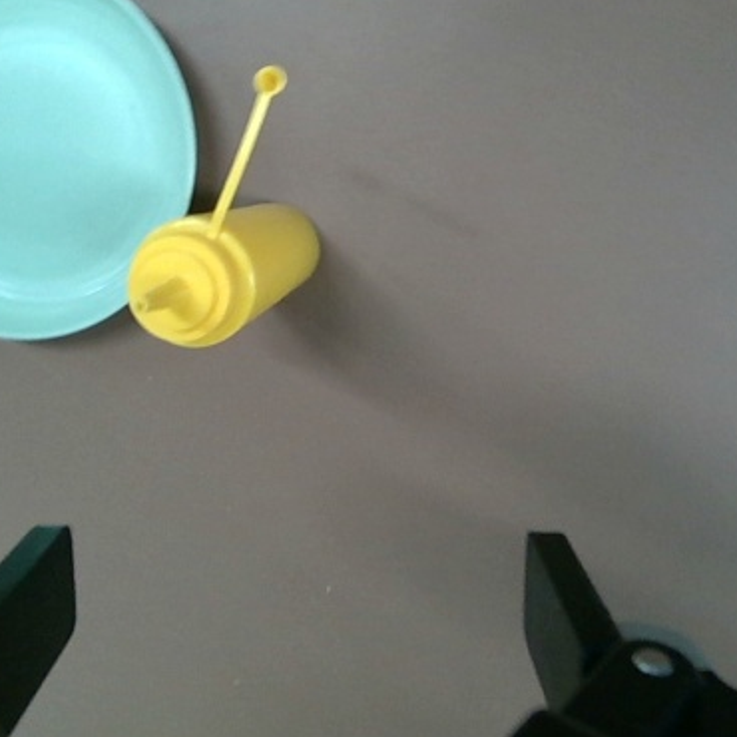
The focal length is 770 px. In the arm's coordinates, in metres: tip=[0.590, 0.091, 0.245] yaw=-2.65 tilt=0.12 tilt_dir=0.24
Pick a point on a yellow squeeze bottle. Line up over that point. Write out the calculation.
Yellow squeeze bottle: at (208, 273)
Spot straight below the gripper: (388, 340)
Gap right in the picture ≈ -0.051 m
Gap up in the picture ≈ 0.049 m
Picture right, in the arm's axes = (cos(yaw), sin(yaw)) = (cos(-2.65), sin(-2.65)) = (-0.882, -0.472)
Picture up, in the arm's axes = (-sin(yaw), cos(yaw)) = (0.472, -0.882)
Move = gap right × picture right + gap up × picture up = -0.051 × (-0.882, -0.472) + 0.049 × (0.472, -0.882) = (0.068, -0.019) m
Target = tip + move = (0.590, 0.091) + (0.068, -0.019) = (0.658, 0.072) m
Length of the move = √(0.068² + (-0.019)²) = 0.071 m
Lined up before moving (within 0.02 m)? 0.071 ≥ 0.02, so no
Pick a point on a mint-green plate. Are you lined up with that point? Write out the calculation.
Mint-green plate: at (14, 134)
Spot straight below the gripper: (388, 340)
Gap right in the picture ≈ -0.203 m
Gap up in the picture ≈ 0.112 m
Picture right, in the arm's axes = (cos(yaw), sin(yaw)) = (cos(-2.65), sin(-2.65)) = (-0.882, -0.472)
Picture up, in the arm's axes = (-sin(yaw), cos(yaw)) = (0.472, -0.882)
Move = gap right × picture right + gap up × picture up = -0.203 × (-0.882, -0.472) + 0.112 × (0.472, -0.882) = (0.232, -0.003) m
Target = tip + move = (0.590, 0.091) + (0.232, -0.003) = (0.822, 0.088) m
Length of the move = √(0.232² + (-0.003)²) = 0.232 m
Lined up (within 0.02 m)? 0.232 ≥ 0.02, so no
